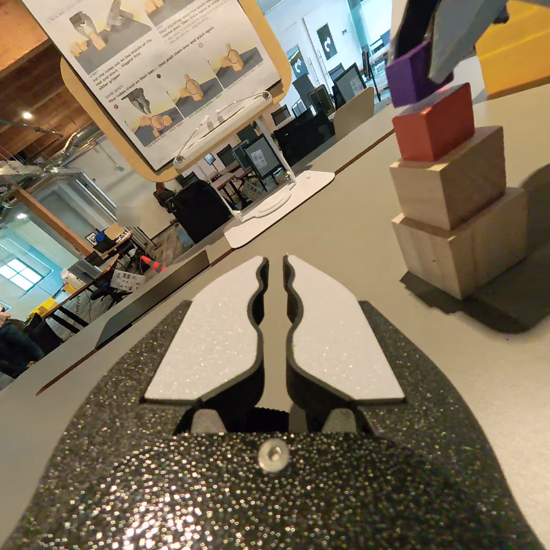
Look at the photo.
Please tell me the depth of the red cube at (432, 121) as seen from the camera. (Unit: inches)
Approximately 5.0 in
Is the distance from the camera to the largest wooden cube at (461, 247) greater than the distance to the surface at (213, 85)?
No
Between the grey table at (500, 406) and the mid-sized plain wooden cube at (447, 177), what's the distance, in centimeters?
Approximately 11.4 cm
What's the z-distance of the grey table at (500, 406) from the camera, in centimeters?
Approximately 11.9 cm
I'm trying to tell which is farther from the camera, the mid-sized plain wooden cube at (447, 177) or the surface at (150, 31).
The surface at (150, 31)
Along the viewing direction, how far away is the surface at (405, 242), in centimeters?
Approximately 18.7 cm
